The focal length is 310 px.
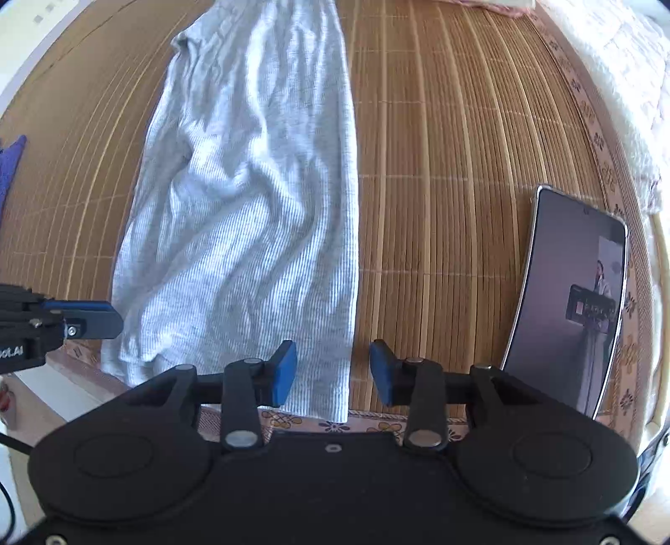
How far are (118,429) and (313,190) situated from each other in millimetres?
197

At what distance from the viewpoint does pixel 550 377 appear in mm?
153

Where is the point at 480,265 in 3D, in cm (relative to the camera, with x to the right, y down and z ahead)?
(10.0, -0.9, 18.6)

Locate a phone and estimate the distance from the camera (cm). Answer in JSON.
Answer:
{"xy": [574, 293], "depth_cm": 15.8}

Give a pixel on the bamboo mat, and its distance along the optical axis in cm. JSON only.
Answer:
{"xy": [460, 167], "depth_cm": 20.0}

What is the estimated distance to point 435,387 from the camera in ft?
0.267

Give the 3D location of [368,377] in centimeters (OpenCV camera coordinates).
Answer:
(2.5, 6.2, 18.8)

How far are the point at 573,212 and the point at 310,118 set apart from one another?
0.715 ft

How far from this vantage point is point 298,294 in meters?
0.206

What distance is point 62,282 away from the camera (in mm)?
265

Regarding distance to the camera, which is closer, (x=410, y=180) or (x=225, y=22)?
(x=410, y=180)

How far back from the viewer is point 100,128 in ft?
0.996

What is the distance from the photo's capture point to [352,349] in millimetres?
193

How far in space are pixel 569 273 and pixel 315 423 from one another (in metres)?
0.197

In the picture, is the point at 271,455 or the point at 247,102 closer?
the point at 271,455

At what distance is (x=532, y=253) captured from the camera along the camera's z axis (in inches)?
6.63

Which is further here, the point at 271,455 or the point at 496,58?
the point at 496,58

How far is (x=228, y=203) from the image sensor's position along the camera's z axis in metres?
0.228

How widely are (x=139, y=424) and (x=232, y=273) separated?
0.168 m
